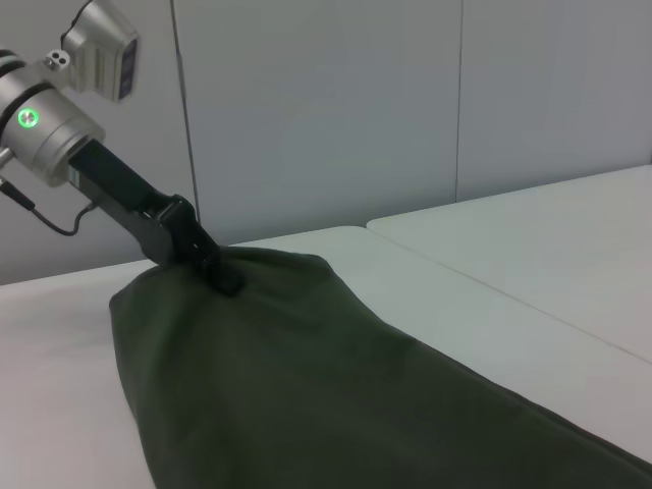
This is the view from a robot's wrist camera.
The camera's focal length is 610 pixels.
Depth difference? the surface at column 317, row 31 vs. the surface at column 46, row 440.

15.0 in

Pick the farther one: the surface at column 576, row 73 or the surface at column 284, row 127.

The surface at column 576, row 73

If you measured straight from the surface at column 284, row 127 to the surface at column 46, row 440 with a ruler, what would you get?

19.9 in

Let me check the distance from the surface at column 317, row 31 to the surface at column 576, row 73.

17.2 in

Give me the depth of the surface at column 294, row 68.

30.9 in

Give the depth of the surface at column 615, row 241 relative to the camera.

28.2 in

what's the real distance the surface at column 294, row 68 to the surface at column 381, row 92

5.1 in

